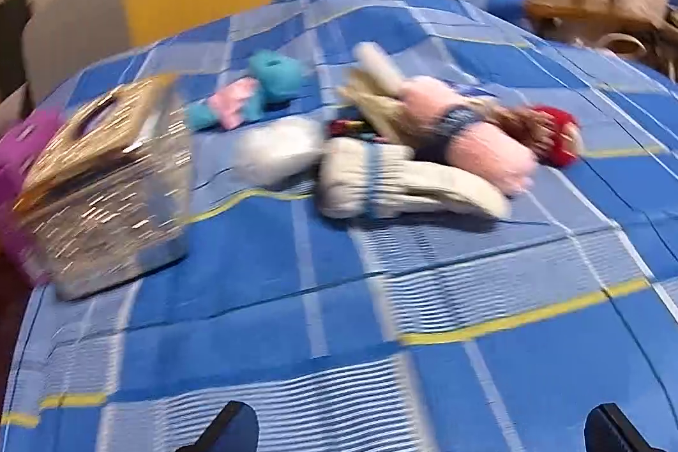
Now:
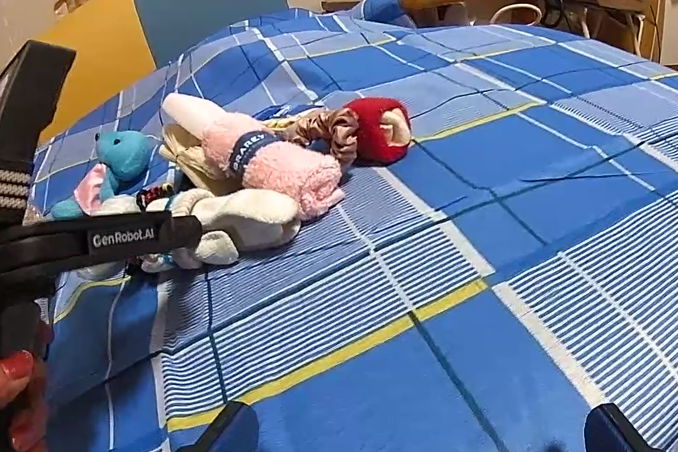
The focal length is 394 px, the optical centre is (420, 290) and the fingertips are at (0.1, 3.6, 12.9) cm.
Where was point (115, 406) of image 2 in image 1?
[324, 315]
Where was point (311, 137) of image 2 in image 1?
[505, 125]
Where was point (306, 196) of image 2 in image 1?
[513, 177]
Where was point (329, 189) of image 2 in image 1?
[527, 175]
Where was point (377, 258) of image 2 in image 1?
[573, 242]
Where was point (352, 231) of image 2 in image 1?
[546, 216]
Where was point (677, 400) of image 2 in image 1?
out of view
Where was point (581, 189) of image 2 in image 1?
out of view
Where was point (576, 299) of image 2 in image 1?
out of view
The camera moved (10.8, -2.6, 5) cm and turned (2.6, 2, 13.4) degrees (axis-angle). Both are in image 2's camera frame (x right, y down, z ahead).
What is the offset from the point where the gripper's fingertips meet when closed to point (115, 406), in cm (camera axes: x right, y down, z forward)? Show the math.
Match in image 1: (324, 315)
Lens distortion: too large to triangulate
Depth by eye ≈ 15.8 cm
Right of the camera ≈ -16.4 cm
Down from the camera ≈ 6.3 cm
From the fingertips = (right, down, depth) - fingertips = (-16.4, 6.3, 15.8) - (0.1, 3.6, 12.9) = (-16.5, 2.7, 2.9) cm
Between the fingers? no
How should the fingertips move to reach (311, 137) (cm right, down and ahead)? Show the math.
Match in image 1: (505, 125)
Lens distortion: too large to triangulate
Depth by eye ≈ 26.6 cm
Right of the camera ≈ -8.0 cm
Down from the camera ≈ -11.2 cm
From the fingertips = (right, down, depth) - fingertips = (-8.0, -11.2, 26.6) - (0.1, 3.6, 12.9) = (-8.1, -14.8, 13.7) cm
Between the fingers? no
